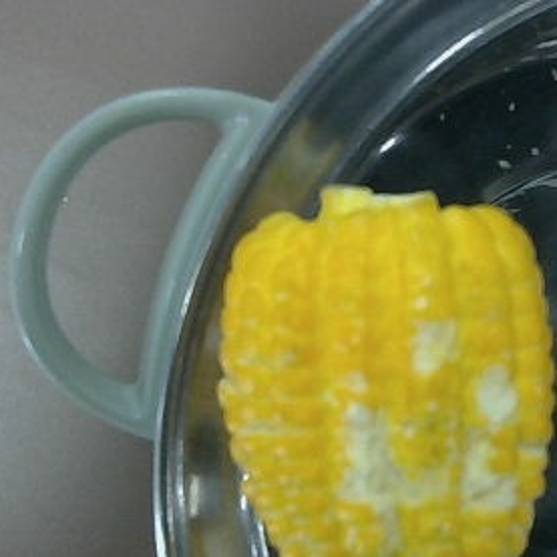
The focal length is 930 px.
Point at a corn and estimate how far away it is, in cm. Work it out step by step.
Pixel: (385, 389)
Opposite edges: (239, 467), (541, 476)
Size in the image = sqrt((541 - 239)^2 + (476 - 467)^2) = 302 px
Real size: about 4.3 cm
Depth = focal length * real size / size in the image = 930 * 4.3 / 302 = 13.2 cm
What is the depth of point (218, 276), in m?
0.177
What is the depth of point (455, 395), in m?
0.127
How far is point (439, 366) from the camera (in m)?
0.125
